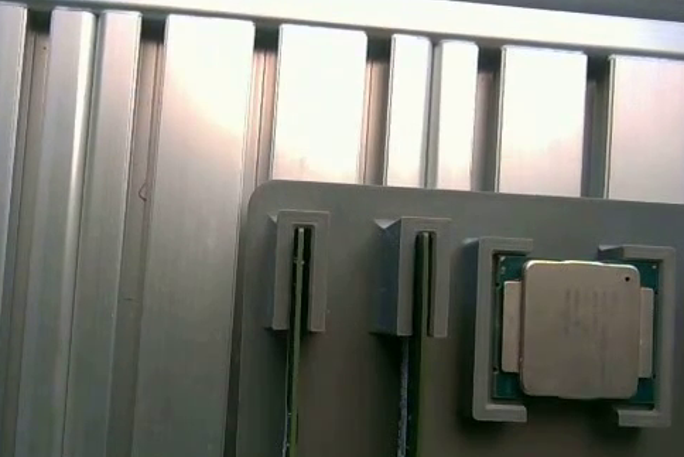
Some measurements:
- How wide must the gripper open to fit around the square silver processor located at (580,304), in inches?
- Something like 1.5in.
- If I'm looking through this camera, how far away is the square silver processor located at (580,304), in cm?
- About 17.3cm.
